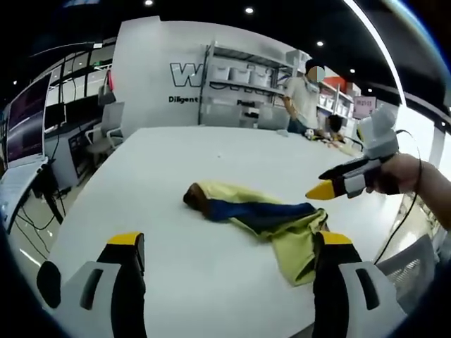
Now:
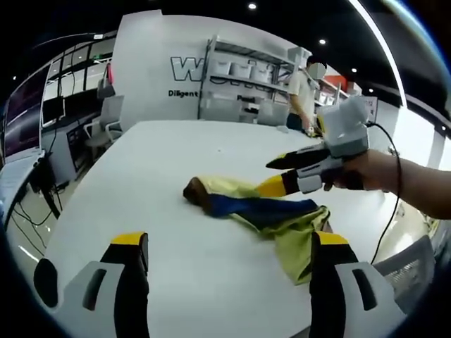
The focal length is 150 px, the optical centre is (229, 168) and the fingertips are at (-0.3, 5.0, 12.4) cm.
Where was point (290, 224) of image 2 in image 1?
[287, 228]
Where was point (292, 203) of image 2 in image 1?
[290, 207]
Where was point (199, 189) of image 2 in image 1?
[198, 195]
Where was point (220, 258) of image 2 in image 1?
[219, 261]
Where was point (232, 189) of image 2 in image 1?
[231, 194]
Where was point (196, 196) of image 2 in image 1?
[196, 202]
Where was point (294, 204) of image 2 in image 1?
[292, 208]
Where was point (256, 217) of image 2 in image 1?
[254, 221]
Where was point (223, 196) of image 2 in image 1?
[221, 201]
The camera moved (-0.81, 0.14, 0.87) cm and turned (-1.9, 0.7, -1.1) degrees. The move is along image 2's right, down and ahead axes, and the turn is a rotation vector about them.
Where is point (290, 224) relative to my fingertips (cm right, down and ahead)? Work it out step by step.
Match in image 1: (287, 228)
Lens distortion: too large to triangulate
Depth by eye: about 25.1 cm
Right of the camera: about 11.6 cm
Down from the camera: about 10.6 cm
From the fingertips = (right, down, depth) - fingertips = (11.6, 10.6, 25.1) - (-0.3, 5.0, 12.4) = (11.9, 5.6, 12.7) cm
Would closing now pinch that exact spot? no
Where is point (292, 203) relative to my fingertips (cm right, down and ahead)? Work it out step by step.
Match in image 1: (290, 207)
Lens distortion: small
Corrected for the turn = (290, 207) rotated by (1.9, -0.7, 1.1) degrees = (287, 203)
Shift in x = 287 - 292 = -5 px, too small to triangulate
Depth by eye: about 26.6 cm
Right of the camera: about 12.3 cm
Down from the camera: about 6.8 cm
From the fingertips = (right, down, depth) - fingertips = (12.3, 6.8, 26.6) - (-0.3, 5.0, 12.4) = (12.6, 1.8, 14.2) cm
Would closing now pinch that exact spot? no
